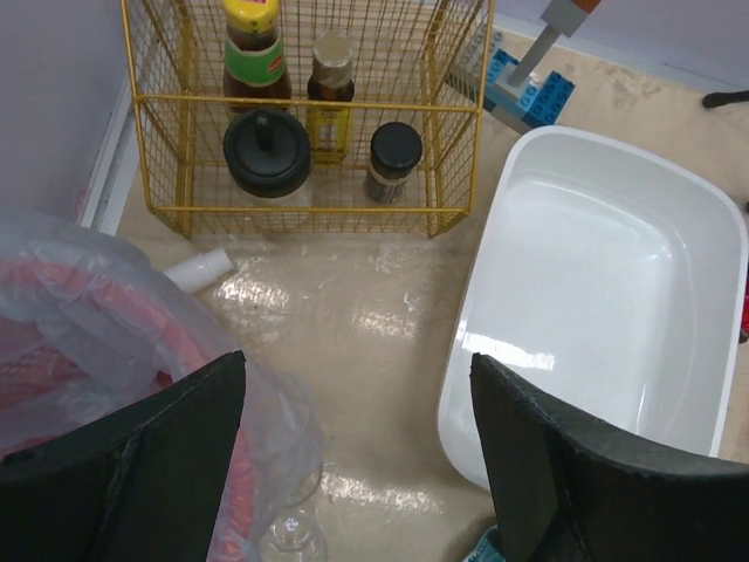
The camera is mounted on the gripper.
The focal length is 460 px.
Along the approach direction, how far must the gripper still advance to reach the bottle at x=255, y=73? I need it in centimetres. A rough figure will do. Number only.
23
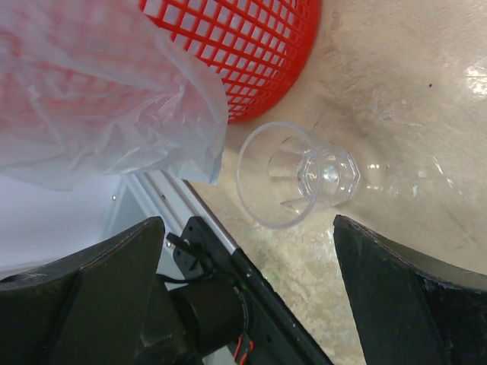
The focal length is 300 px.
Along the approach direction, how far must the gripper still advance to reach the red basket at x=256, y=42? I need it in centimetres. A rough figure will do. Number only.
11
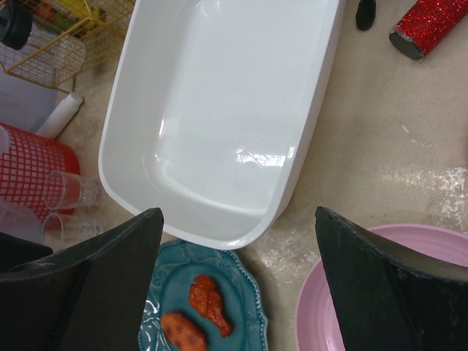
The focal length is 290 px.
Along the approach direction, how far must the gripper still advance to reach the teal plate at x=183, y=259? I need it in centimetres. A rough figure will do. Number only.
8
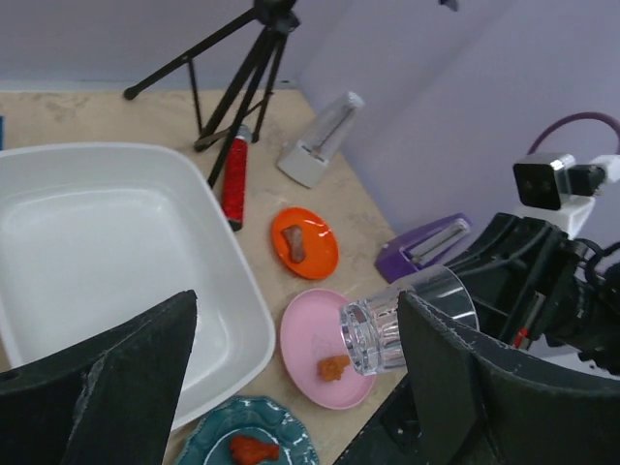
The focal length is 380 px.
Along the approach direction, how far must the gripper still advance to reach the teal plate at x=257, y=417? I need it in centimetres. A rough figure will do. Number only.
8
